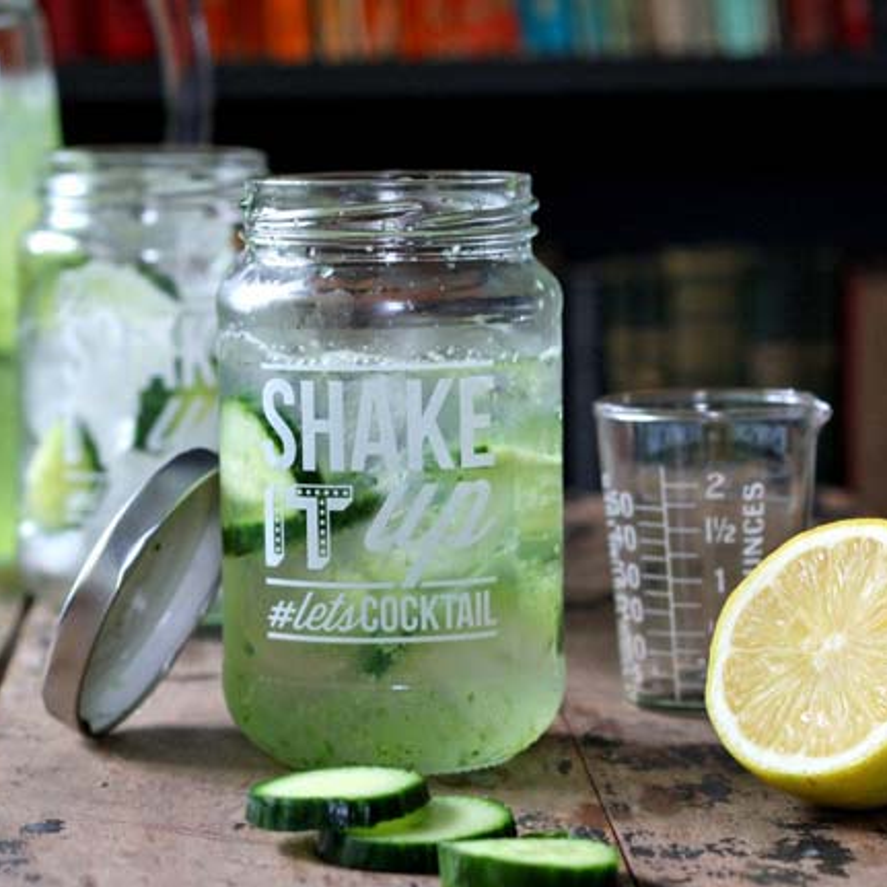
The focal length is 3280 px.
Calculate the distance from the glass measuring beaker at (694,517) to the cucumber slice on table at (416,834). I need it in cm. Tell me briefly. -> It comes to 16.4 centimeters.
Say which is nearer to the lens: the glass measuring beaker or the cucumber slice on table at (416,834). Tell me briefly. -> That's the cucumber slice on table.
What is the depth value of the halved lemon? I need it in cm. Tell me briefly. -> The halved lemon sits about 69.9 centimeters away.
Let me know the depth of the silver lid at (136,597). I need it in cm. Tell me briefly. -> It's 75.6 centimeters away.
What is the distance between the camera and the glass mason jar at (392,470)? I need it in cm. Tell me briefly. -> 71.1 centimeters from the camera.
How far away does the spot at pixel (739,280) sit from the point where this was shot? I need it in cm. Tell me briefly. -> 139.1 centimeters, roughly.
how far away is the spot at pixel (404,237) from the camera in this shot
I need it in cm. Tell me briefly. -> About 72.3 centimeters.
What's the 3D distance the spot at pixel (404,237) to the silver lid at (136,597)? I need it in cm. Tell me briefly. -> About 10.7 centimeters, straight-line.
